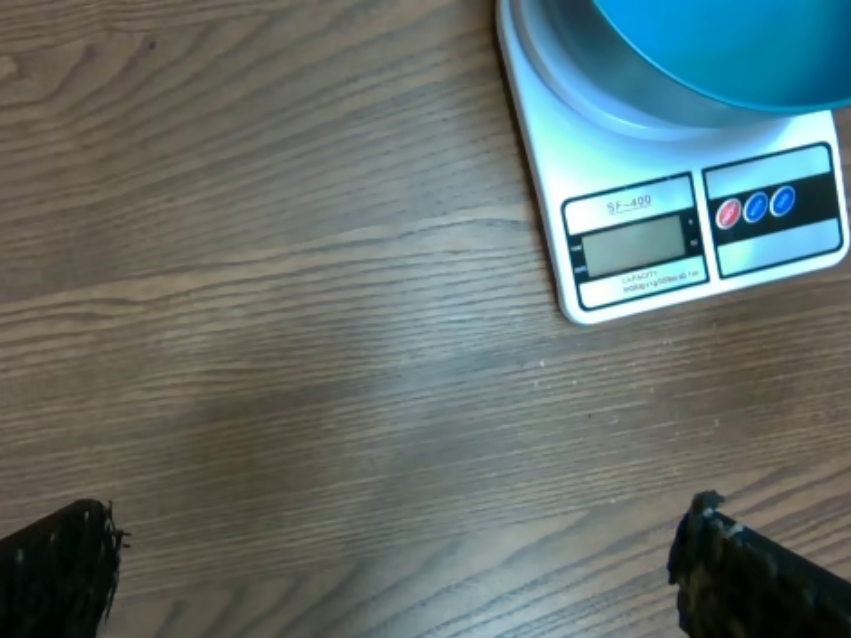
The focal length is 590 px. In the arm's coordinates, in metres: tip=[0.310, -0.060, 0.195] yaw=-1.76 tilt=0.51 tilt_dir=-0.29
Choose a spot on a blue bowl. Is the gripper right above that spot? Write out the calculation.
Blue bowl: pixel (772, 55)
Going straight down, the gripper lands at: (378, 412)
Gap right in the picture ≈ 0.181 m
Gap up in the picture ≈ 0.172 m
Picture right, in the arm's axes = (cos(yaw), sin(yaw)) = (cos(-1.76), sin(-1.76)) = (-0.188, -0.982)
Picture up, in the arm's axes = (-sin(yaw), cos(yaw)) = (0.982, -0.188)
Move = gap right × picture right + gap up × picture up = 0.181 × (-0.188, -0.982) + 0.172 × (0.982, -0.188) = (0.135, -0.210) m
Goal = tip + move = (0.310, -0.060) + (0.135, -0.210) = (0.445, -0.270) m
Distance to move = √(0.135² + (-0.210)²) = 0.250 m
Lined up (within 0.02 m)? 0.250 ≥ 0.02, so no
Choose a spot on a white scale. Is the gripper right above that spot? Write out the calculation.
White scale: pixel (696, 214)
Going straight down, the gripper lands at: (378, 412)
Gap right in the picture ≈ 0.155 m
Gap up in the picture ≈ 0.101 m
Picture right, in the arm's axes = (cos(yaw), sin(yaw)) = (cos(-1.76), sin(-1.76)) = (-0.188, -0.982)
Picture up, in the arm's axes = (-sin(yaw), cos(yaw)) = (0.982, -0.188)
Move = gap right × picture right + gap up × picture up = 0.155 × (-0.188, -0.982) + 0.101 × (0.982, -0.188) = (0.070, -0.171) m
Goal = tip + move = (0.310, -0.060) + (0.070, -0.171) = (0.380, -0.231) m
Distance to move = √(0.070² + (-0.171)²) = 0.185 m
Lined up (within 0.02 m)? 0.185 ≥ 0.02, so no
